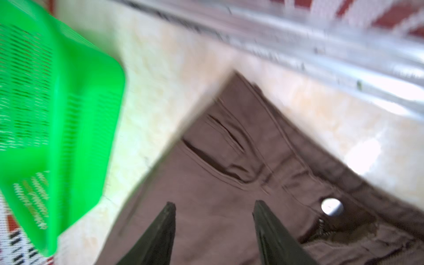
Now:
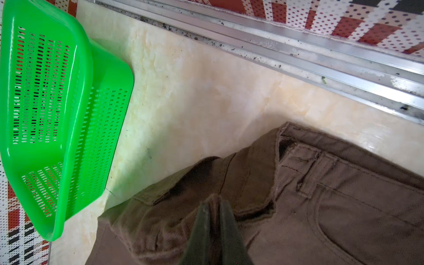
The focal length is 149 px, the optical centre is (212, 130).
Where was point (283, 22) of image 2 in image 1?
[307, 5]
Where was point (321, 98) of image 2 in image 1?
[357, 109]
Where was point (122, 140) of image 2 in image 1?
[117, 146]
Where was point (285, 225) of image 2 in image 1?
hidden
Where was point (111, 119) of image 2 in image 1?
[102, 126]
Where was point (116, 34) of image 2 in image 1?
[102, 24]
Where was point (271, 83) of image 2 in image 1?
[292, 89]
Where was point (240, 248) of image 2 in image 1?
on the gripper
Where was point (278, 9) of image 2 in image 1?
out of view
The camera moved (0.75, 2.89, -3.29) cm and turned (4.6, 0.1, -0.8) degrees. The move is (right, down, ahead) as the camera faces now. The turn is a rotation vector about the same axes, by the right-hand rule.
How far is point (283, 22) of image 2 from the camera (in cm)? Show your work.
Match in image 1: (307, 5)
Lens distortion: small, but non-square pixels can throw off triangulation
Depth ≈ 21.1 cm
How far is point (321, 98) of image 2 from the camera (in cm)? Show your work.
Match in image 1: (357, 109)
Lens distortion: small
Without the rotation = (357, 109) rotated by (-4.6, -0.1, 0.8) degrees = (356, 123)
Shift in x = 356 - 321 = 35 px
Pixels from centre = 356 - 212 = 144 px
Depth = (focal length × move right - pixels from centre × move ahead) / shift = (149 × 0.75 - 144 × (-3.29)) / 35 = (111.75 - (-473.76)) / 35 = 585.51 / 35 = 16.7 cm
